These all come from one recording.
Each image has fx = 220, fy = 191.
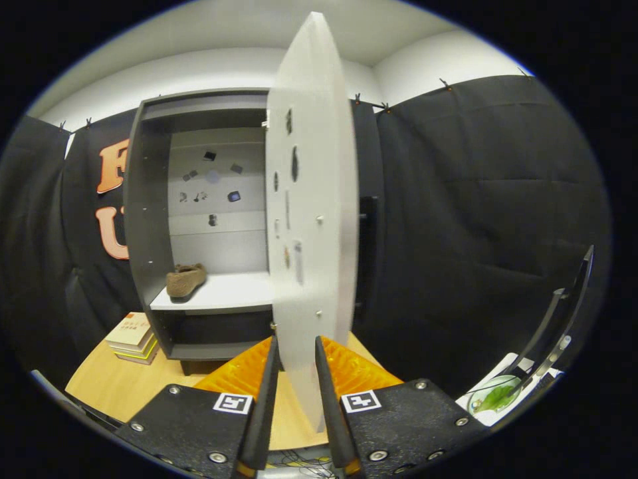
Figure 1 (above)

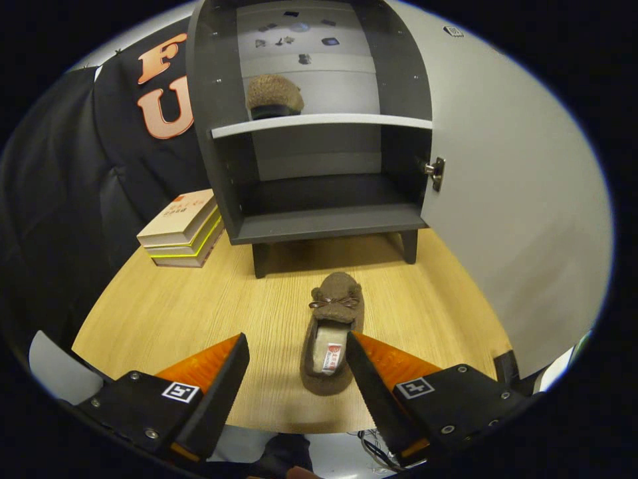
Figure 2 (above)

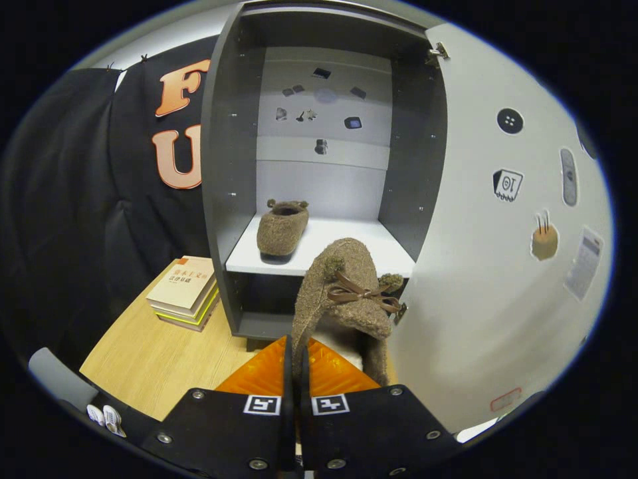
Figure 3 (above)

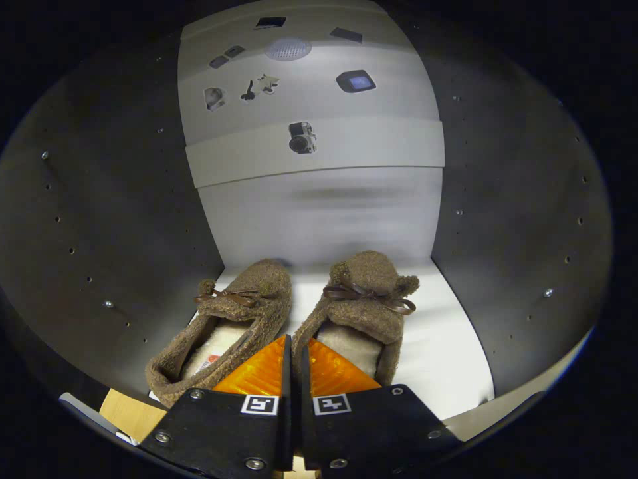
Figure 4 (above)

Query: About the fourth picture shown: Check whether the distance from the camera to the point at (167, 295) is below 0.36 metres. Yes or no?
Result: Yes
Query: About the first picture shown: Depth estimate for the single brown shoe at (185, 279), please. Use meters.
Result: Around 0.432 metres
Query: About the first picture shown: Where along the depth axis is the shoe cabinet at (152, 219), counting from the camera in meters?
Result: Around 0.463 metres
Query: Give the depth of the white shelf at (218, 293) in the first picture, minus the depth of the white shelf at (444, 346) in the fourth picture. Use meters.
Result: 0.332 metres
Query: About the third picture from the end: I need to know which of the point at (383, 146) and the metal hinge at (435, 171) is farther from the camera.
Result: The point at (383, 146)
